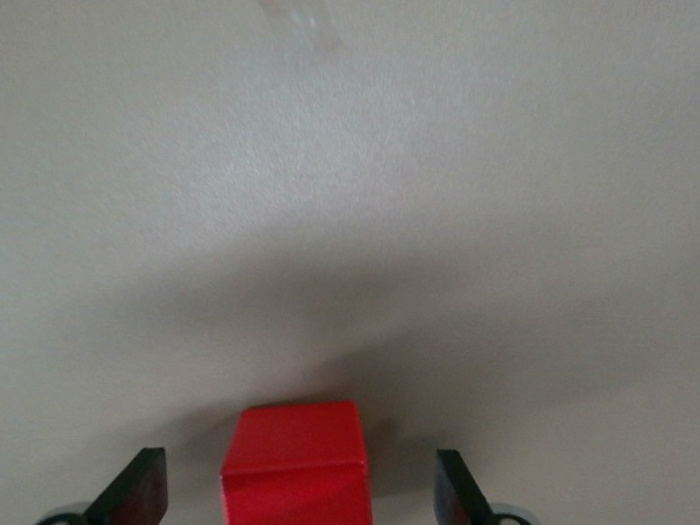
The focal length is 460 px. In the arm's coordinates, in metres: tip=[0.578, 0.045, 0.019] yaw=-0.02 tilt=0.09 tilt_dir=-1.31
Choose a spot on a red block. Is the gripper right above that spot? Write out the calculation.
Red block: pixel (297, 506)
Spot straight below the gripper: (302, 460)
Offset right in the image: about -0.001 m
Offset up in the image: about -0.006 m
Image right, in the arm's axes = (cos(yaw), sin(yaw)) = (cos(-0.02), sin(-0.02)) = (1.000, -0.020)
Image up, in the arm's axes = (-sin(yaw), cos(yaw)) = (0.020, 1.000)
Move = offset right * image right + offset up * image up = -0.001 * (1.000, -0.020) + (-0.006) * (0.020, 1.000) = (-0.001, -0.006) m
Target = tip + move = (0.578, 0.045) + (-0.001, -0.006) = (0.577, 0.039) m
Length of the move = sqrt((-0.001)^2 + (-0.006)^2) = 0.006 m
Lined up (within 0.02 m)? 0.006 < 0.02, so yes
